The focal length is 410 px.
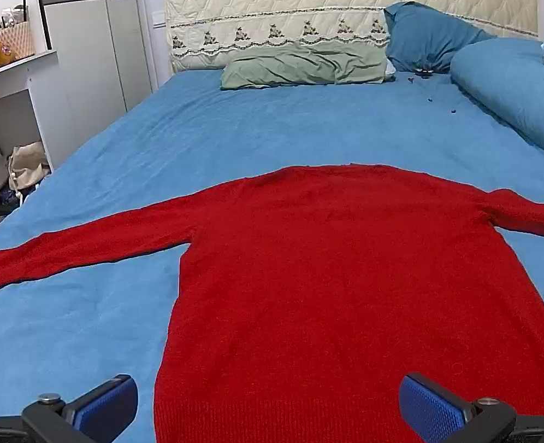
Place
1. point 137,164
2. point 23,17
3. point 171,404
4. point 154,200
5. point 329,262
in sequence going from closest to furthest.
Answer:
1. point 171,404
2. point 329,262
3. point 154,200
4. point 137,164
5. point 23,17

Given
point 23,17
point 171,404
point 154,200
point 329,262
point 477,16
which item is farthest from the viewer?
point 477,16

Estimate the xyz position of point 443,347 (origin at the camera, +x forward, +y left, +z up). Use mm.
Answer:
(346, -162, -113)

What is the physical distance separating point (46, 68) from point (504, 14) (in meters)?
1.91

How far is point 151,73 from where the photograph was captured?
1836 millimetres

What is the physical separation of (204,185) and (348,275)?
1.172 ft

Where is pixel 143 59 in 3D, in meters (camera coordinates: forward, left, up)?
(1.764, 0.592, 0.784)

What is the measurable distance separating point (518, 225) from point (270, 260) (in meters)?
0.37

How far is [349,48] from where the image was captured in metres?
1.47

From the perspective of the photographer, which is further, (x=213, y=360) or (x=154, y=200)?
(x=154, y=200)

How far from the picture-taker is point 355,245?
0.50 meters

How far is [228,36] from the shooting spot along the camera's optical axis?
68.77 inches

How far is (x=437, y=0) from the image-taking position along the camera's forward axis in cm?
157.1

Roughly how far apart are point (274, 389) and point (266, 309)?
10.2cm

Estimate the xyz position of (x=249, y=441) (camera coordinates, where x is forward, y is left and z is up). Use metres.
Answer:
(0.283, 0.017, -0.168)

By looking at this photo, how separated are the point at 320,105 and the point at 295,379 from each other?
3.086ft

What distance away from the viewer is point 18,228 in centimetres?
63.0

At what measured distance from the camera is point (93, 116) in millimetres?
1328

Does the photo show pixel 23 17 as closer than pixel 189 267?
No

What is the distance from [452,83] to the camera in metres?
1.36

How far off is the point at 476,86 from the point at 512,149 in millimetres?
422

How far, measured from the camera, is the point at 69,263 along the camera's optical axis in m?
0.53
